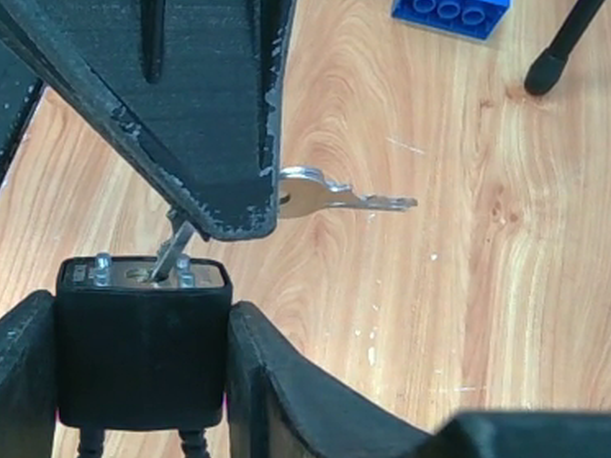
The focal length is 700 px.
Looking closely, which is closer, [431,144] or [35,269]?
[35,269]

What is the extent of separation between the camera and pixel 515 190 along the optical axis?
1.443 feet

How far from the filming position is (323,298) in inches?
14.84

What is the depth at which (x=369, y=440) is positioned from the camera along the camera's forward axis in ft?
0.26

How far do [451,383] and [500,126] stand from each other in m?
0.17

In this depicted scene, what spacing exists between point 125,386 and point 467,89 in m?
0.38

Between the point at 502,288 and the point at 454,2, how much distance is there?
0.600 feet

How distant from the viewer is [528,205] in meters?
0.44

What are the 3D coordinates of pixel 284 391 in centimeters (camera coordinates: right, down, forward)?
(-0.3, 2.1, 9.3)

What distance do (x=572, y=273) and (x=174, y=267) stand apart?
0.34 meters

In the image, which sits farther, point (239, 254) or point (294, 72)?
point (294, 72)

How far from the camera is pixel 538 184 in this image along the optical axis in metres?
0.45

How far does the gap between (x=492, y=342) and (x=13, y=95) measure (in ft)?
0.97

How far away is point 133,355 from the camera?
12.8 cm

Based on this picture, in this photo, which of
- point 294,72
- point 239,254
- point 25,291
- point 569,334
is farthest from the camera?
point 294,72

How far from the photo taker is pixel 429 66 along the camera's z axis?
46.7cm

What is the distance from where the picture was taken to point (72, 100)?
0.11m

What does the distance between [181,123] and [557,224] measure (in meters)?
0.36

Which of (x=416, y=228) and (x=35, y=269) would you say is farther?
(x=416, y=228)

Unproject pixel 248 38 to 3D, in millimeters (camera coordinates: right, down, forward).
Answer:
(-10, -32, 118)

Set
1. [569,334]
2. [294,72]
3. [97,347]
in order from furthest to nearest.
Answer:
[294,72] > [569,334] > [97,347]

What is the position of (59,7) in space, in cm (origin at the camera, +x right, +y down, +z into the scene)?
(-3.6, -3.3, 10.0)

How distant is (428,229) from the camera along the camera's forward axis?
41.3cm
